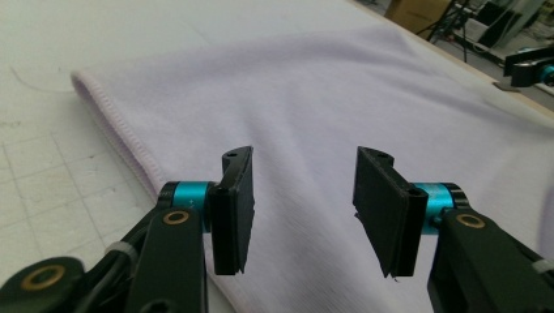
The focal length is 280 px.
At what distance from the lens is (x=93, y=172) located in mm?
141

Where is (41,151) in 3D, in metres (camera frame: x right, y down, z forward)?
(-0.119, -0.002, 0.142)

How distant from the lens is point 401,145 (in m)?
0.230

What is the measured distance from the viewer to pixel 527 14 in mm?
2665

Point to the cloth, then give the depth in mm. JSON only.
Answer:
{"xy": [294, 84], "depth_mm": 243}

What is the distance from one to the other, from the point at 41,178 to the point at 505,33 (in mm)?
3683

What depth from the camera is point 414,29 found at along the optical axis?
8.382 ft

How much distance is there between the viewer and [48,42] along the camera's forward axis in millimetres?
206

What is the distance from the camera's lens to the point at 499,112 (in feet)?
1.065

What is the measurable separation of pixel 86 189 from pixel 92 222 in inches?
0.74

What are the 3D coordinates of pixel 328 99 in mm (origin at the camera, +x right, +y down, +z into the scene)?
(44, -49, 244)

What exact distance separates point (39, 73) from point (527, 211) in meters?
0.353

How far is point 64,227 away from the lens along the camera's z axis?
0.394 feet

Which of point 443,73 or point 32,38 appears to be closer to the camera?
point 32,38

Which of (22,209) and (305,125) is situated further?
(305,125)

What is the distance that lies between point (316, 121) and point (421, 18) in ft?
9.383

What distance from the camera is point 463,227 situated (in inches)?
2.54

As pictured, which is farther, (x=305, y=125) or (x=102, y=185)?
(x=305, y=125)
